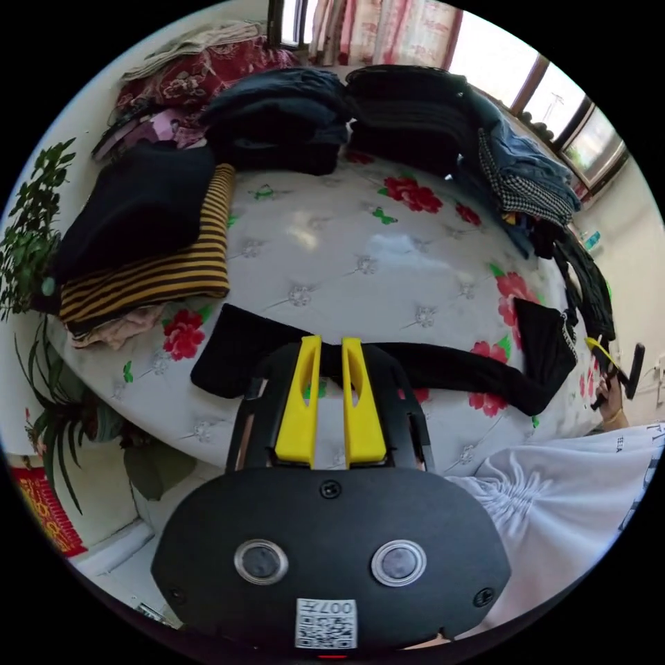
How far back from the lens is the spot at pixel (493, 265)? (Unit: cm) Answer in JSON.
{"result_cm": 30.1}
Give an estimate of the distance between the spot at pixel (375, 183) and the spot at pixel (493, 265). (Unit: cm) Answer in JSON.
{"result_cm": 29.6}
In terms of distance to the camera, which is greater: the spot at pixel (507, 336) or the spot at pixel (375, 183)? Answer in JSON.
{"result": "spot at pixel (375, 183)"}
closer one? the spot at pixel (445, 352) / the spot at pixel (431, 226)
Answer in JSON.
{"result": "spot at pixel (445, 352)"}
